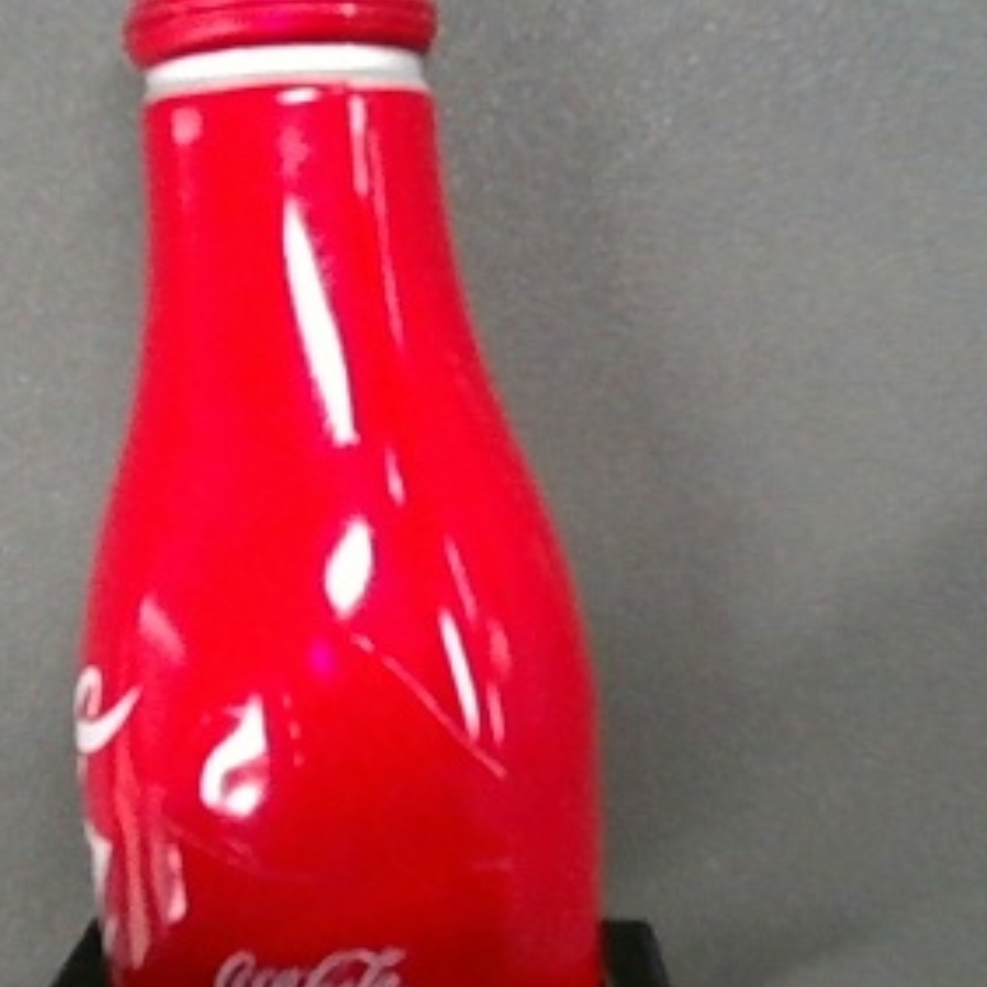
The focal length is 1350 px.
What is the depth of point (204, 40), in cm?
11.8
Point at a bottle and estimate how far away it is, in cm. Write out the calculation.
Pixel: (334, 694)
Edges: (88, 610), (567, 590)
Apparent size = √((567 - 88)² + (610 - 590)²) = 479 px
Physical size ≈ 4.5 cm
Depth = focal length × physical size / apparent size = 1350 × 4.5 / 479 = 12.7 cm
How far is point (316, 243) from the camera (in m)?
0.118
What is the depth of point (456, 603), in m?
0.120
